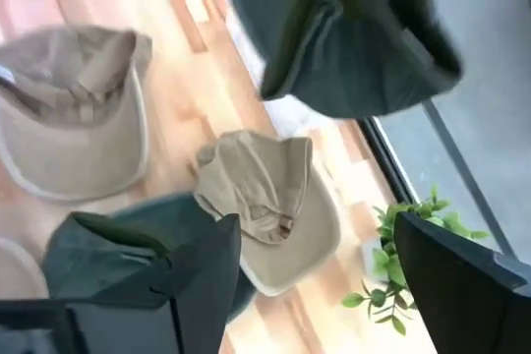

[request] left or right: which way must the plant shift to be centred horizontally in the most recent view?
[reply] left
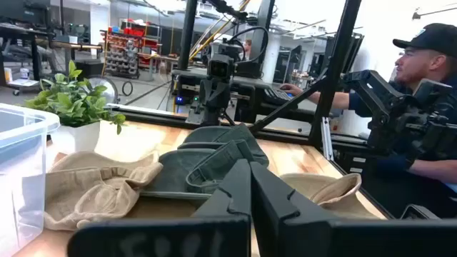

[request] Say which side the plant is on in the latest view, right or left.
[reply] left
